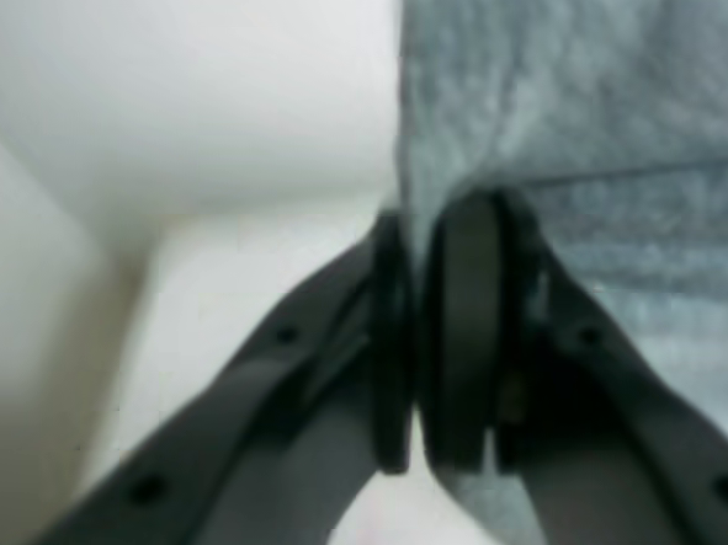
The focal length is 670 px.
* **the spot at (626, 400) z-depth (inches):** 2.8
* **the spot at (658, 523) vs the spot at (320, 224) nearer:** spot at (658, 523)
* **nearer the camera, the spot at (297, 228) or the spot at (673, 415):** spot at (673, 415)
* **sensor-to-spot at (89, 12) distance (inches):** 21.0
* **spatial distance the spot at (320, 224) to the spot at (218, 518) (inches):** 23.3
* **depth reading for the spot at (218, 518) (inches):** 2.5
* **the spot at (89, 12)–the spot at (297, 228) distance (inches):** 9.6
